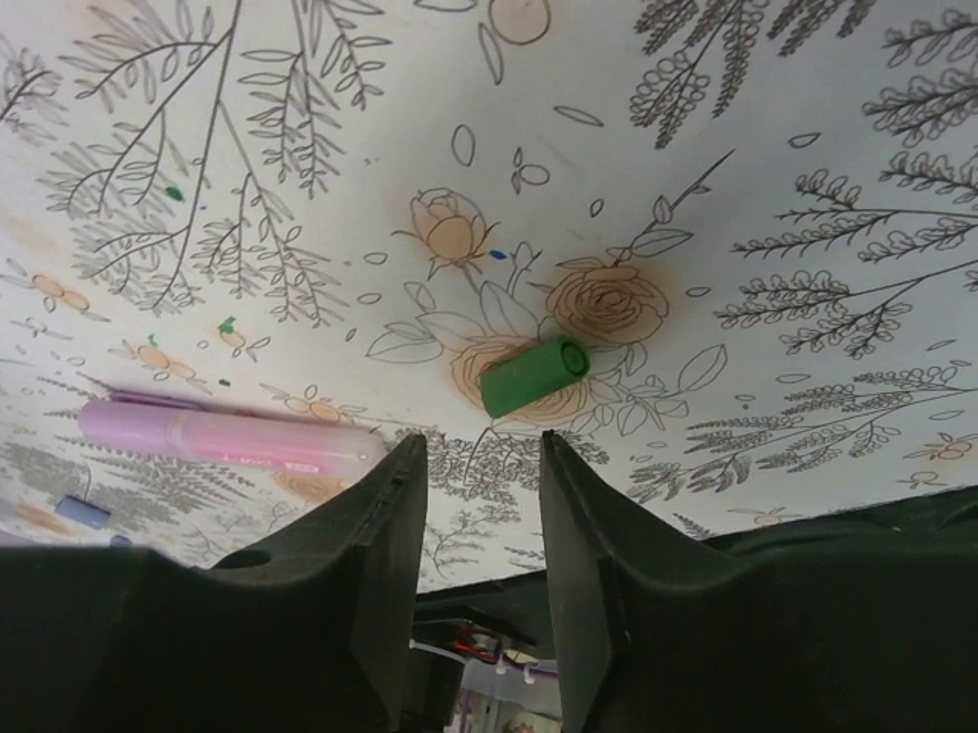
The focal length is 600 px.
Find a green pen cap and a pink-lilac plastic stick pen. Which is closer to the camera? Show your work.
Green pen cap: pixel (558, 362), depth ≈ 14.4 cm
Pink-lilac plastic stick pen: pixel (338, 451), depth ≈ 20.8 cm
Comparison: 14.4 < 20.8
Answer: green pen cap
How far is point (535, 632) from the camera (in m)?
0.418
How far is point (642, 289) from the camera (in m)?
0.129
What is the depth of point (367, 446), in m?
0.210
